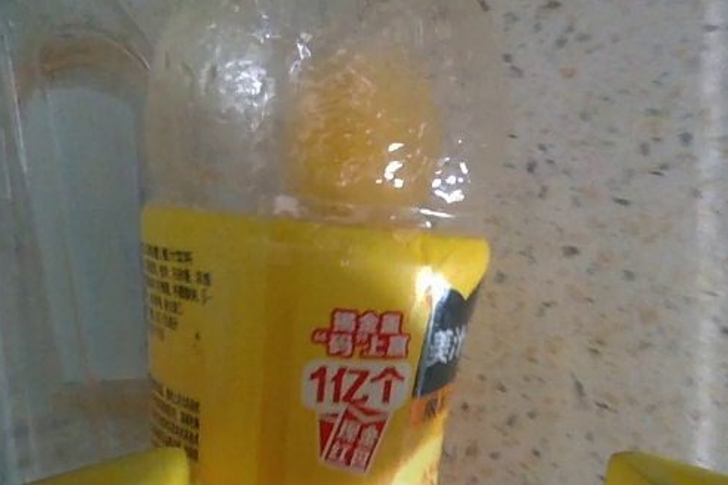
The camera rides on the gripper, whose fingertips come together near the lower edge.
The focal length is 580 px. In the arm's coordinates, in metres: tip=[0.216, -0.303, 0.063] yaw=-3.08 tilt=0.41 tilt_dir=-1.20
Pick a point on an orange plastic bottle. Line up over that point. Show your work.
Orange plastic bottle: pixel (314, 405)
Spot straight below the gripper: (395, 482)
Offset right in the image ≈ -0.010 m
Offset up in the image ≈ 0.016 m
Image right, in the arm's axes = (cos(yaw), sin(yaw)) = (cos(-3.08), sin(-3.08)) = (-0.998, -0.062)
Image up, in the arm's axes = (-sin(yaw), cos(yaw)) = (0.062, -0.998)
Move = offset right × image right + offset up × image up = -0.010 × (-0.998, -0.062) + 0.016 × (0.062, -0.998) = (0.011, -0.015) m
New position = tip + move = (0.216, -0.303) + (0.011, -0.015) = (0.227, -0.318) m
Distance to move = √(0.011² + (-0.015)²) = 0.019 m
Lined up already (within 0.02 m)? 0.019 < 0.02, so yes
